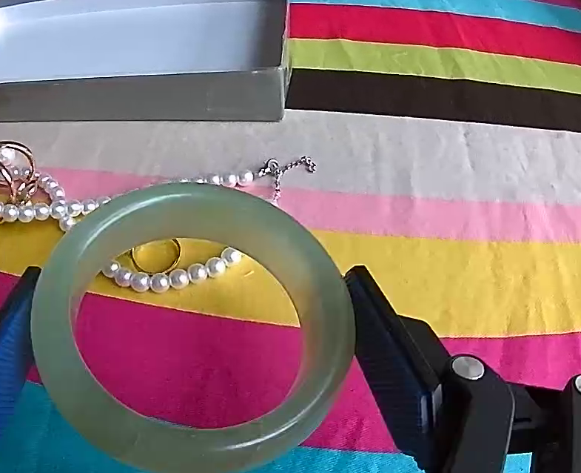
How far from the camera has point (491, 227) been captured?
193 millimetres

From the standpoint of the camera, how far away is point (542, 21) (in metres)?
0.338

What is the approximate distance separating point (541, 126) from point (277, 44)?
0.597 ft

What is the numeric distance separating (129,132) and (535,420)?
227 mm

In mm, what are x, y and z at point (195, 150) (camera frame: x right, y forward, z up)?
(-47, 222, 43)

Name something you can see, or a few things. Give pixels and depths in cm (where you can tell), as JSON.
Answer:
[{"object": "striped cloth", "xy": [525, 232], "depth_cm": 19.1}, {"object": "pale green jade bangle", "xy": [192, 447]}]

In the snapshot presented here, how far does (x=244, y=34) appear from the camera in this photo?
0.301m

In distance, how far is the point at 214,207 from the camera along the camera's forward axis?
0.120 metres

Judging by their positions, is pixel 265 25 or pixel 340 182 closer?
pixel 340 182

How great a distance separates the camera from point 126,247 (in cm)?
11.2

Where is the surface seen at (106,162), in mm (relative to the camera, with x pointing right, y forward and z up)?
(-93, 216, 36)

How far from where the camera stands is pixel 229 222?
122 millimetres

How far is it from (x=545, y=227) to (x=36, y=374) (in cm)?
22.3

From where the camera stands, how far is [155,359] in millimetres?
154

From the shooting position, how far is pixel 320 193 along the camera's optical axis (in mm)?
206

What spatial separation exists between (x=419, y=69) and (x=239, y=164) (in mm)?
145

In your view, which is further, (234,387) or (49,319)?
(234,387)
